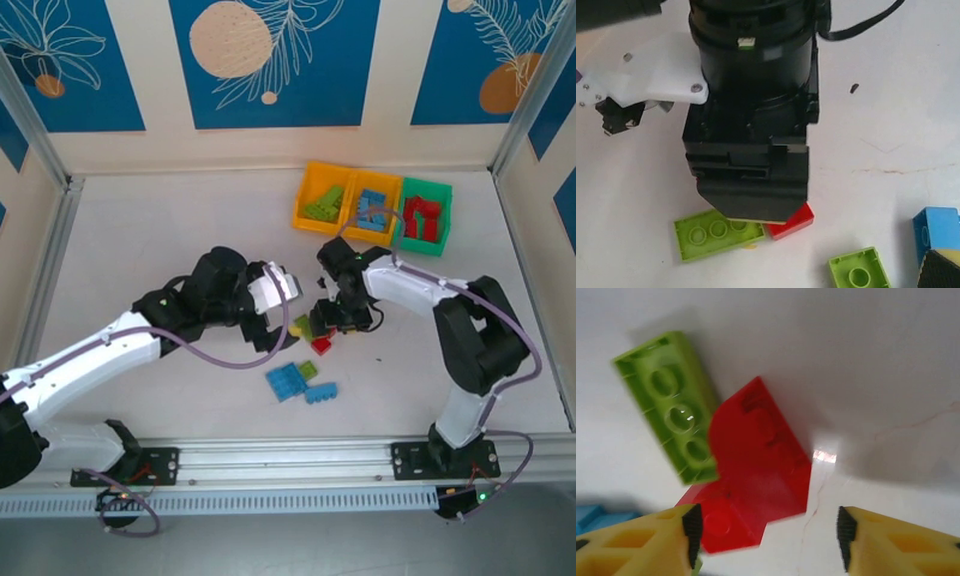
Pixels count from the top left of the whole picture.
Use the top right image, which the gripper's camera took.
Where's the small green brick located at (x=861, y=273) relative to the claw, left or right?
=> Right, judging by the image.
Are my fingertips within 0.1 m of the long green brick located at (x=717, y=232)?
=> Nope.
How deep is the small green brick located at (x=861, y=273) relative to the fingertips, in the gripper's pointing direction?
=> Something like 0.118 m.
